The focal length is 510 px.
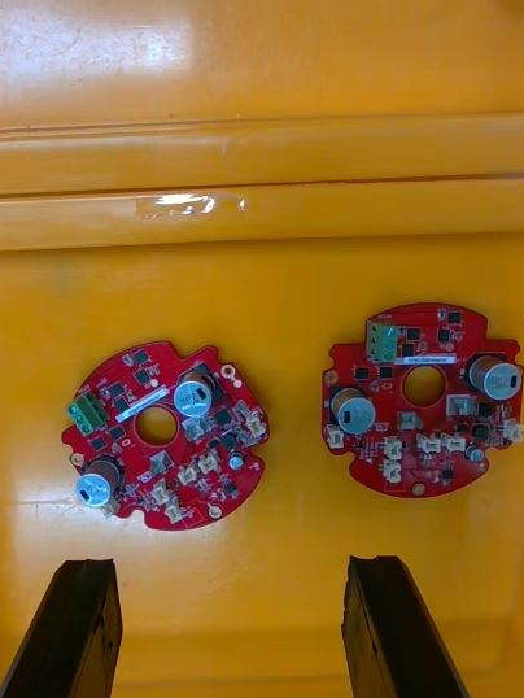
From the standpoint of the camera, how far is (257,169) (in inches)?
5.53

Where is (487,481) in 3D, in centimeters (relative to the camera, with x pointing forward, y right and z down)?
(26.1, 11.2, 6.6)

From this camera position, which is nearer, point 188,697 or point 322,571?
point 322,571

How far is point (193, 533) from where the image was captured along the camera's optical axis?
26.3 cm

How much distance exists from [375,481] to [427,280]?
0.309ft

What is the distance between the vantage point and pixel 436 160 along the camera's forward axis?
0.142 metres

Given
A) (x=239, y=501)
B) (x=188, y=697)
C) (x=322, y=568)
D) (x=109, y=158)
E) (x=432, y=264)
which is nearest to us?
(x=109, y=158)

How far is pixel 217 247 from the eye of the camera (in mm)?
212

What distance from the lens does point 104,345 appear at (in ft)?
0.736

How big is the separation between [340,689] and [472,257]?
10.02 inches

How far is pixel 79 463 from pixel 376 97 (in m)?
0.204

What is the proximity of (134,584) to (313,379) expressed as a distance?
152 millimetres

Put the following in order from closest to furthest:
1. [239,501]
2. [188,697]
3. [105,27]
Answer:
[105,27] → [239,501] → [188,697]

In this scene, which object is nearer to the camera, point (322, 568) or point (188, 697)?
point (322, 568)

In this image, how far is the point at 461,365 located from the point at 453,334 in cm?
1.5

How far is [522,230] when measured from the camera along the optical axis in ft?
0.497

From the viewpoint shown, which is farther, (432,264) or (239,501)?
(239,501)

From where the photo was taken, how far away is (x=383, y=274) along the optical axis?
0.220 m

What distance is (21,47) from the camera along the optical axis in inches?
7.12

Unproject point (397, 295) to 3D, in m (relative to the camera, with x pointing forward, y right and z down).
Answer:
(0.223, 0.058, -0.023)

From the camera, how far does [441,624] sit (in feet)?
0.977

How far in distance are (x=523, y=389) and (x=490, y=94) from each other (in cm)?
13.0

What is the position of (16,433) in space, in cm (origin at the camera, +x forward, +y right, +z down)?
(23.8, -11.8, 4.1)
